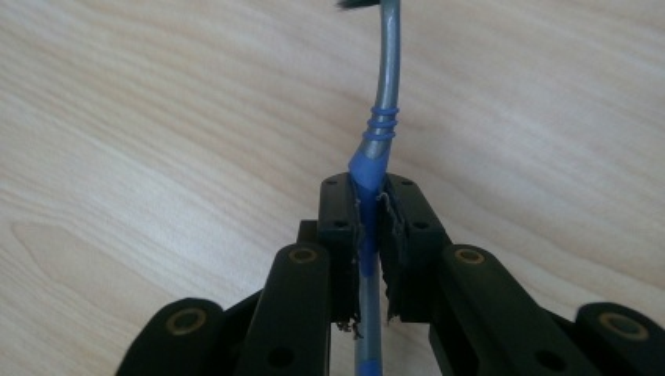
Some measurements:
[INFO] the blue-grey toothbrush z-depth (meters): 0.096
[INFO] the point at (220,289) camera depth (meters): 0.152
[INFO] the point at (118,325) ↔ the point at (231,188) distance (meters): 0.081
